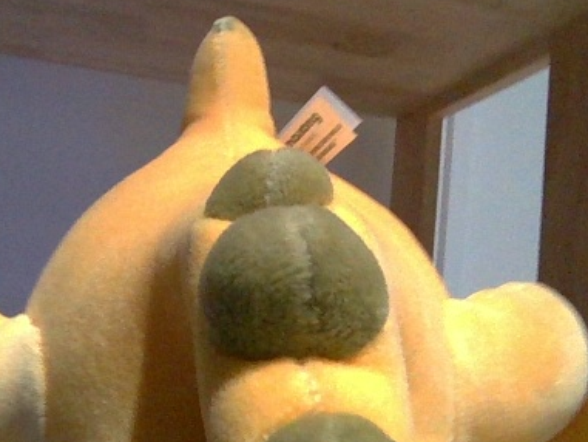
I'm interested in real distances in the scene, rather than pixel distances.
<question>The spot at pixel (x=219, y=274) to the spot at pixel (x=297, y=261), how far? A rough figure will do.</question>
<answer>About 1 cm</answer>
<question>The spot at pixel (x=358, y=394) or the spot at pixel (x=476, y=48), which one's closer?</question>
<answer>The spot at pixel (x=358, y=394)</answer>
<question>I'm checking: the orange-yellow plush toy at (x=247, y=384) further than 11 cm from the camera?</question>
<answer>No</answer>
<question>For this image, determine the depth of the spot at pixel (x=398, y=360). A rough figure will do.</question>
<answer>About 8 cm</answer>
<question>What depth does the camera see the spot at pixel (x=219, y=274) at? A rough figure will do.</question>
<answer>About 7 cm</answer>
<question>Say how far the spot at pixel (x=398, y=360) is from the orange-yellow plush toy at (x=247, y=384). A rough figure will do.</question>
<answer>About 2 cm</answer>
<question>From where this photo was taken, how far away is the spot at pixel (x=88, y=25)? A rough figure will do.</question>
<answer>About 44 cm</answer>
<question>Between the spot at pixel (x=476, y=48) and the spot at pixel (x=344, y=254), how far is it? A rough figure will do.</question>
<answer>About 40 cm</answer>
